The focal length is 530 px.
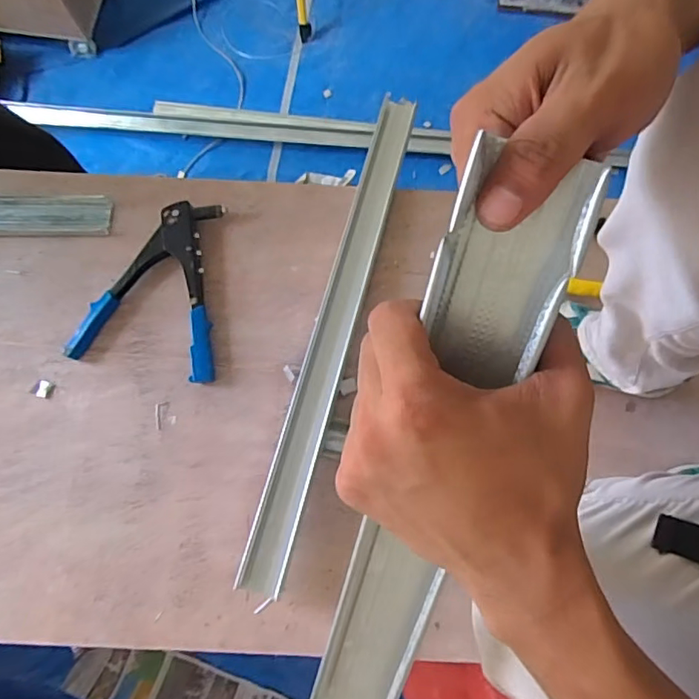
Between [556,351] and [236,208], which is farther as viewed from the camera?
[236,208]

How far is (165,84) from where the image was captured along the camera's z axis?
66.12 inches

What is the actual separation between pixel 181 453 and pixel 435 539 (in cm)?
53.2

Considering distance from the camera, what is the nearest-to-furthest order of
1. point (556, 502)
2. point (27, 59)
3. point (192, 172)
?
point (556, 502)
point (192, 172)
point (27, 59)

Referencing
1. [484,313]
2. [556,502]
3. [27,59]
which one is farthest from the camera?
[27,59]

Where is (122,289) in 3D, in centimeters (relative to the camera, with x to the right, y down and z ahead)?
(-29.6, -7.9, 71.8)

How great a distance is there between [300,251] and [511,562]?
0.59m

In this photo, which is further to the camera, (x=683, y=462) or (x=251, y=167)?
(x=251, y=167)

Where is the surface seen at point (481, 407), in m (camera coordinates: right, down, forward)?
(0.049, 0.021, 0.192)

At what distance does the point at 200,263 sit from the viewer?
72.6 cm

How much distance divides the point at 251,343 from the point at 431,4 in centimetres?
155.8

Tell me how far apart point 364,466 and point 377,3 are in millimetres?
1939

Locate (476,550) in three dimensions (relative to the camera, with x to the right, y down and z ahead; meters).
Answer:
(0.049, 0.077, 0.201)

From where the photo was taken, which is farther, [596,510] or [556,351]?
[596,510]

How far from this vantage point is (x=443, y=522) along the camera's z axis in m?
0.20

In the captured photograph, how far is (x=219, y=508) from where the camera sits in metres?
0.66

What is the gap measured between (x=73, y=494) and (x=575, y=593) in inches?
25.11

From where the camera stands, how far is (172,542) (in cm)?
65.2

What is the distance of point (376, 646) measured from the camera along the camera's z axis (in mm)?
327

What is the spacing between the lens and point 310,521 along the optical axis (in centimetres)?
64.0

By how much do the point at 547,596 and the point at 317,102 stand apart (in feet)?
5.54

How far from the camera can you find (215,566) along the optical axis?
2.112ft

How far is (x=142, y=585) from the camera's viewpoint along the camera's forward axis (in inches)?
25.21
